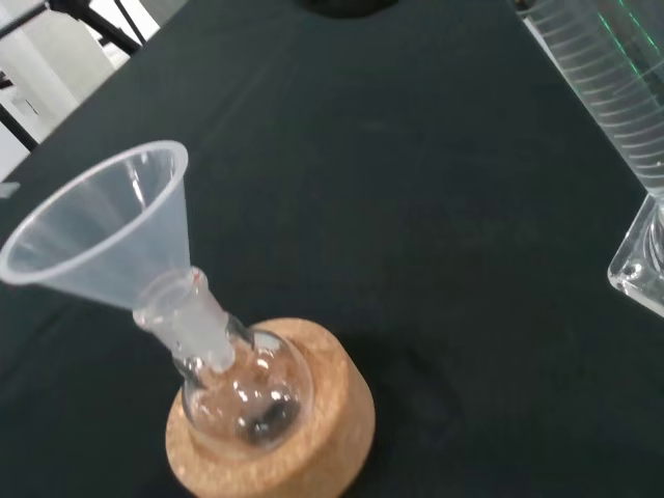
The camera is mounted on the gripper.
distance camera to pixel (538,328) (inches):
10.0
depth of pixel (300,29) (inches):
22.9
closer to viewer pixel (195,246) vs pixel (28,434):
pixel (28,434)
